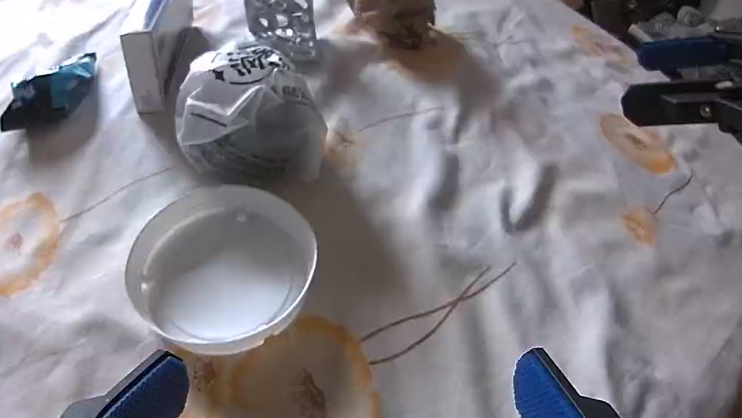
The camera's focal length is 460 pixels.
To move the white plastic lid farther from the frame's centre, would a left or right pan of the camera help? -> Right.
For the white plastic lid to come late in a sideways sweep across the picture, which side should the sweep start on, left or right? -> Right.
